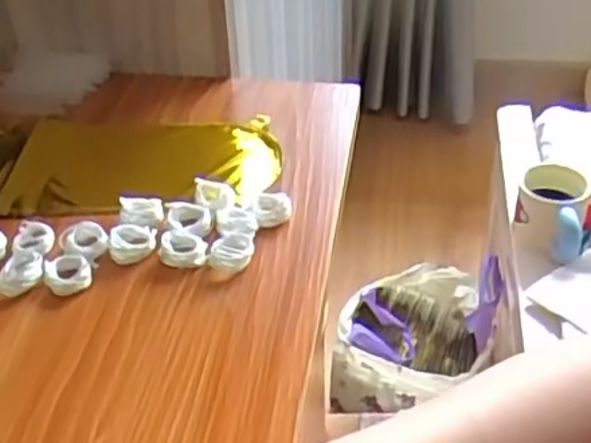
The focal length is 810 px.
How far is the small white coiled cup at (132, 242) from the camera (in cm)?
52.9
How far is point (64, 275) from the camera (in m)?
0.504
